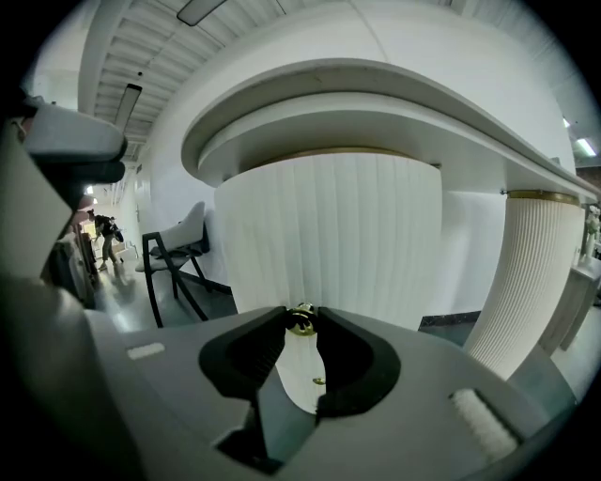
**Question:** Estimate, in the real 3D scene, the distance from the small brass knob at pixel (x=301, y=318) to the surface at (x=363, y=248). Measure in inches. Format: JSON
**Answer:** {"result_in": 2.8}

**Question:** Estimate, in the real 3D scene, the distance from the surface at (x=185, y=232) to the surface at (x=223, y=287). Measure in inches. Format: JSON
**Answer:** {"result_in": 23.1}

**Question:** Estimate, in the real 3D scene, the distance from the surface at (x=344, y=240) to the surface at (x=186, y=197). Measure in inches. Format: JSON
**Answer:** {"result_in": 59.3}

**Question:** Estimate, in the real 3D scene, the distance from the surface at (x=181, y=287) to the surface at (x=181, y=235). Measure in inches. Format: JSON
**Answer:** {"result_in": 12.2}

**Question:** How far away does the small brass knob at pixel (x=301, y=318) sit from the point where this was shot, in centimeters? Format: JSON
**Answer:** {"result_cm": 9.7}

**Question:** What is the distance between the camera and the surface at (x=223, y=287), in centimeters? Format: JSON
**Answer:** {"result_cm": 107.3}

